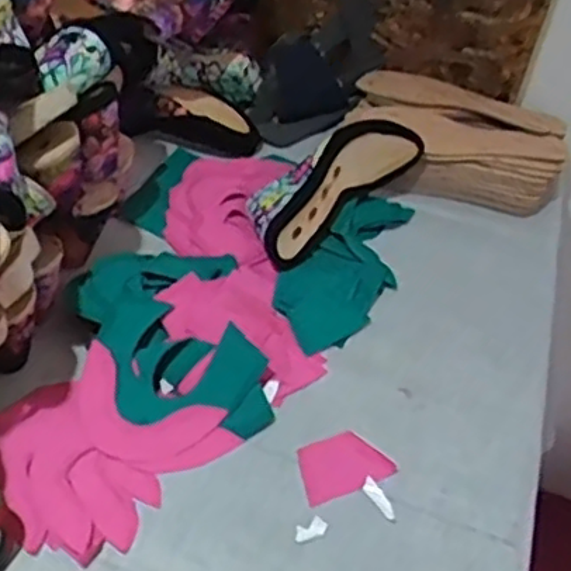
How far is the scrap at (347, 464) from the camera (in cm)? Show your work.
Opposite edges: (307, 497), (395, 463)
True size ≈ 8.0 cm
Size in the image = √((395 − 307)² + (497 − 463)²) = 94 px
Focal length ≈ 820 px
Distance = focal length × true size ÷ size in the image = 820 × 8.0 ÷ 94 = 69.8 cm
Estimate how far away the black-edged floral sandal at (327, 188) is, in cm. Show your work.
Opposite edges: (265, 251), (409, 128)
True size ≈ 20.7 cm
Size in the image = √((409 − 265)² + (251 − 128)²) = 189 px
Distance = focal length × true size ÷ size in the image = 820 × 20.7 ÷ 189 = 89.8 cm
